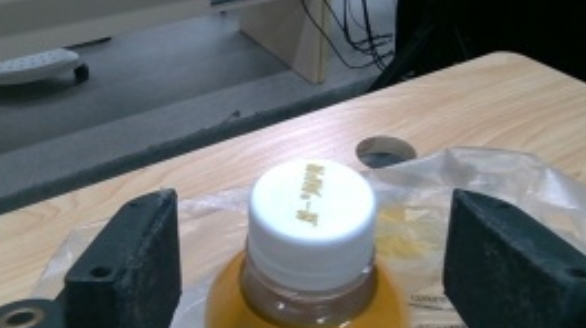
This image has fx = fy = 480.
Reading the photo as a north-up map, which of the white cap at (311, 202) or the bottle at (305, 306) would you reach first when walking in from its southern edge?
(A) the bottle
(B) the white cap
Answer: (A) the bottle
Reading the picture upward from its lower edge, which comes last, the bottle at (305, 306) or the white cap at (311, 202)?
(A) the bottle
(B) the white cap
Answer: (B) the white cap
